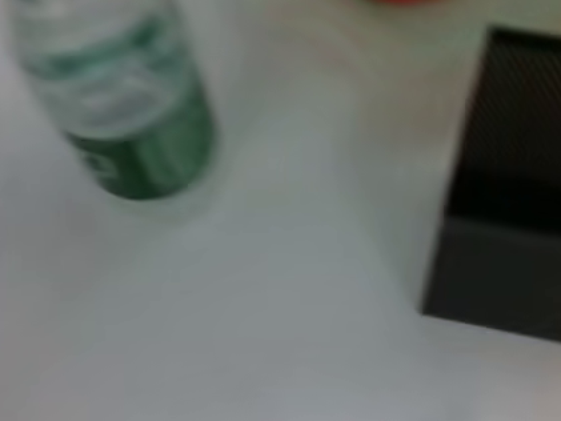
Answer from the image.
The surface at (392,125) — depth? [m] Leave out the unit.
Answer:
0.381
The surface at (381,265) — depth? [m] Leave out the unit.
Answer:
0.350
The surface at (435,348) — depth? [m] Leave out the unit.
Answer:
0.332
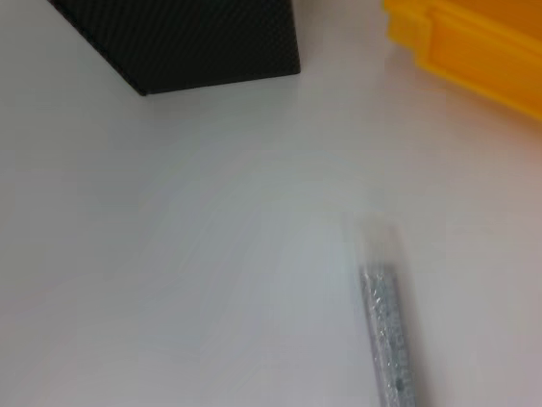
The surface at (309,389) — depth? [m] Leave out the unit.
Answer:
0.222
The silver stick at (391,342) — depth? [m] Leave out the unit.
Answer:
0.220
The surface at (142,348) — depth? [m] Leave out the unit.
Answer:
0.232
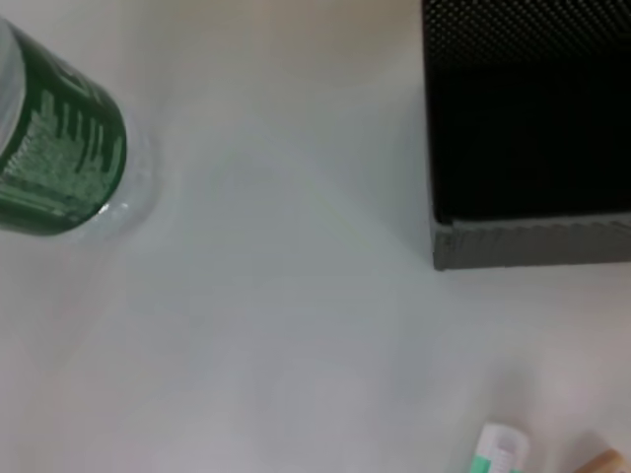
The green stick at (497,451) — depth? [m] Leave out the unit.
Answer:
0.188
The surface at (409,86) — depth? [m] Leave out the unit.
Answer:
0.220
The surface at (524,111) — depth? [m] Leave out the unit.
Answer:
0.208
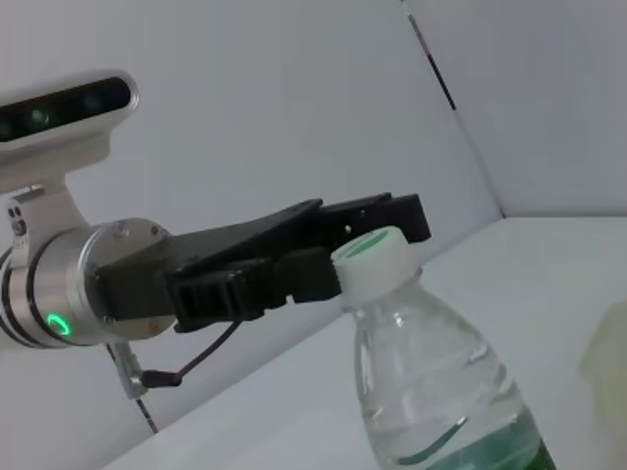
The bottle at (465,449) — depth? [m] Leave out the unit.
Answer:
0.363
The surface at (219,203) — depth? [m] Leave out the unit.
Answer:
0.940
The surface at (261,375) — depth? [m] Leave out the unit.
Answer:
0.931
